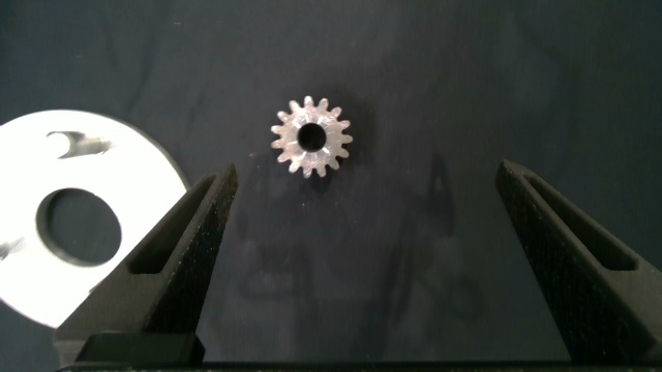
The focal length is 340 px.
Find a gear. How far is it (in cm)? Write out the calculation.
Pixel: (313, 138)
Opposite edges: (311, 98), (311, 173)
Span in the image = 173 − 98 = 75 px
Physical span ≈ 3.8 cm
Distance = focal length × physical span / span in the image = 340 × 3.8 / 75 = 17.2 cm
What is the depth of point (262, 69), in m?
0.19
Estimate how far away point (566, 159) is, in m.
0.20
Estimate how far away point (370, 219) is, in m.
0.21
